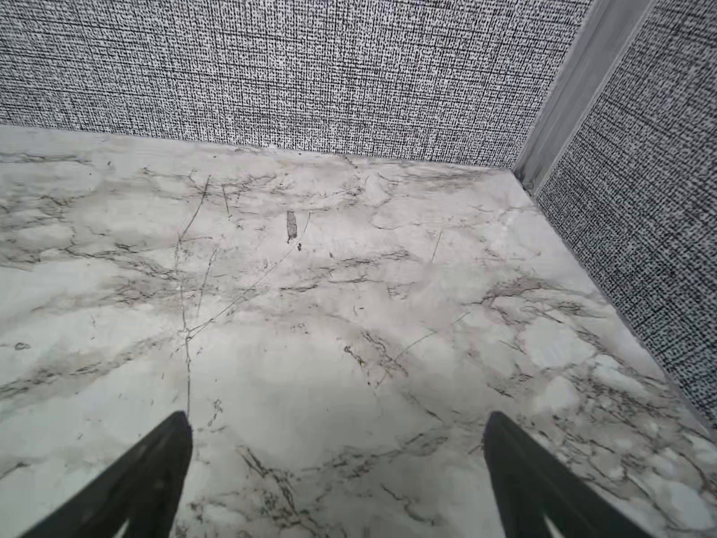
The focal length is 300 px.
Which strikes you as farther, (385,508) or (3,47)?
(3,47)

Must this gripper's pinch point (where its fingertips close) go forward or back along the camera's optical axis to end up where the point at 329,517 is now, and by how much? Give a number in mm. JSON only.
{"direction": "forward", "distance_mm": 57}

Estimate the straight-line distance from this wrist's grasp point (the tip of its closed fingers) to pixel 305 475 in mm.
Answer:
90

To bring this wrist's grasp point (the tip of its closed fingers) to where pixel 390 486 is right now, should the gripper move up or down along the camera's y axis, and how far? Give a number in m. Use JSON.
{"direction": "down", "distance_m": 0.062}

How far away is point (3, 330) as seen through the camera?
184mm

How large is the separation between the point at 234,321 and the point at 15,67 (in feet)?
1.489

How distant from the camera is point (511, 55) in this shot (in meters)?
0.375

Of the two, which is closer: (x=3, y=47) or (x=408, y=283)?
(x=408, y=283)

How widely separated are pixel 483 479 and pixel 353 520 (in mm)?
76

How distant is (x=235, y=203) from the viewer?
0.989 feet

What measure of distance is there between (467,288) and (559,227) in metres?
0.254

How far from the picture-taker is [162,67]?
356mm

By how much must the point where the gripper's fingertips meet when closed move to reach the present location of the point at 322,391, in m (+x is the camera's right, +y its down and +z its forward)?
(-0.017, 0.025, 0.097)

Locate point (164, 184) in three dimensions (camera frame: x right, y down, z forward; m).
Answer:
(-0.209, -0.085, 0.306)

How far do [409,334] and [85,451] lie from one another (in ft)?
0.664

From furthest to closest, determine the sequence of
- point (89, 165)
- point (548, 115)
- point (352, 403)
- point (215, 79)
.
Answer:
point (548, 115) > point (215, 79) > point (89, 165) > point (352, 403)

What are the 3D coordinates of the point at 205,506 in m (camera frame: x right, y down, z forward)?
(-0.076, 0.110, 0.147)

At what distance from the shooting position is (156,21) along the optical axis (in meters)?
0.328

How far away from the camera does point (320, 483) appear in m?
0.161

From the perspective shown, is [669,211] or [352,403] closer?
[352,403]

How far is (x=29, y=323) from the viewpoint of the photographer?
0.621ft

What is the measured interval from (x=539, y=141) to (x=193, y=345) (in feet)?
1.580

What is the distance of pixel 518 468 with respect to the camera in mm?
82

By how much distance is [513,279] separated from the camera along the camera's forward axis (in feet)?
0.938

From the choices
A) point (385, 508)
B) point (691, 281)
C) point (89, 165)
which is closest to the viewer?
point (385, 508)

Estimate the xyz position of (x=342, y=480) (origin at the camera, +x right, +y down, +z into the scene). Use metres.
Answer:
(-0.010, 0.106, 0.164)

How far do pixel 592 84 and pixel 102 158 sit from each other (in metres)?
0.588
